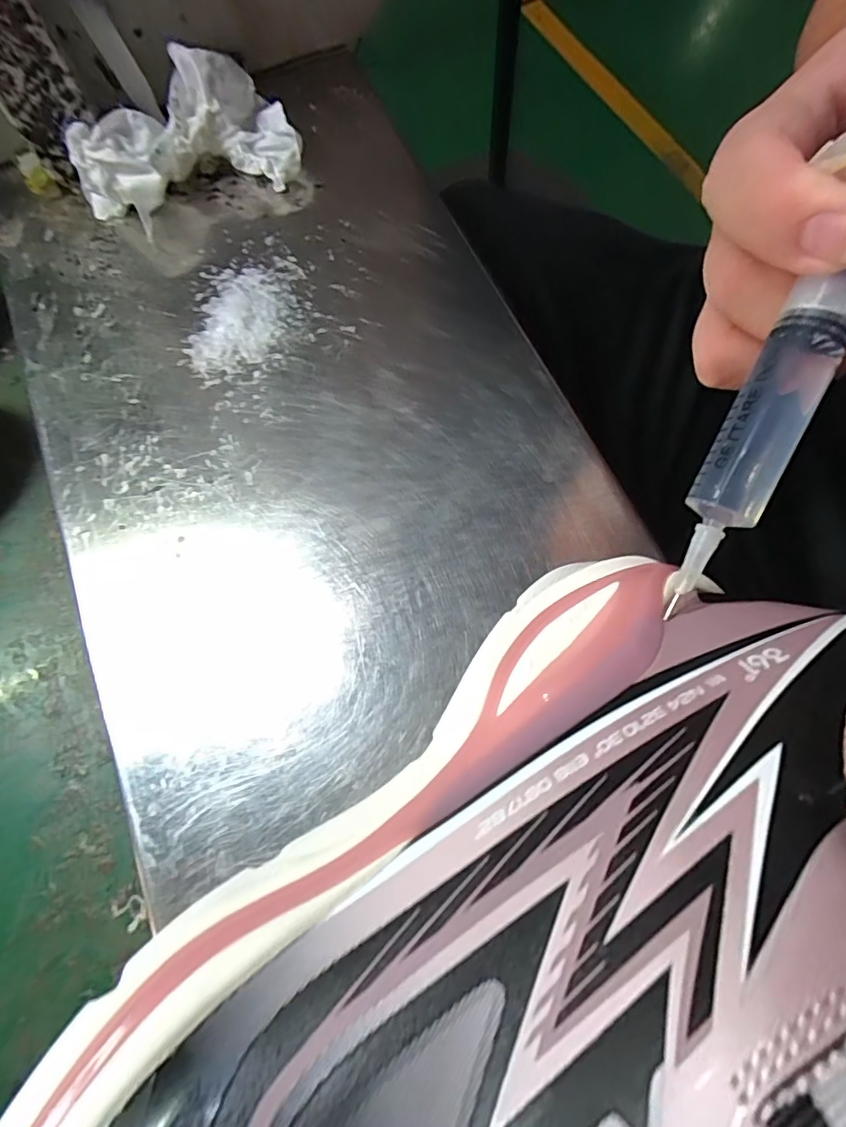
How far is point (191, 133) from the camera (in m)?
0.266
